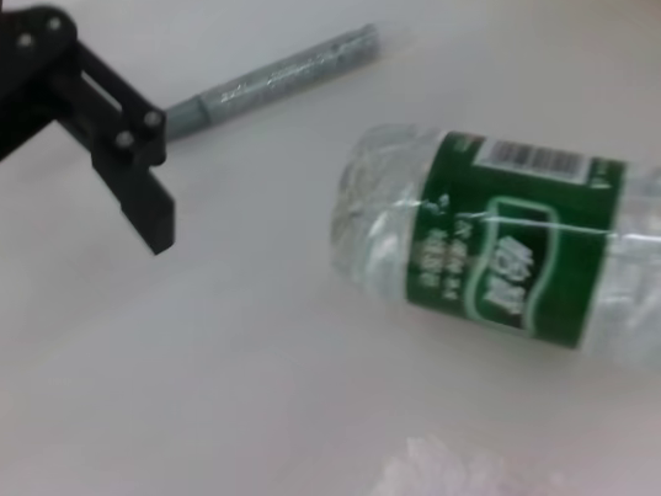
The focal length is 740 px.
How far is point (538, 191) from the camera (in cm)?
21.4
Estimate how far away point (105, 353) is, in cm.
29.2
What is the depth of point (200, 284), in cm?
29.6
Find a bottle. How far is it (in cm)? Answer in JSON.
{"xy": [528, 240], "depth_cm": 21.2}
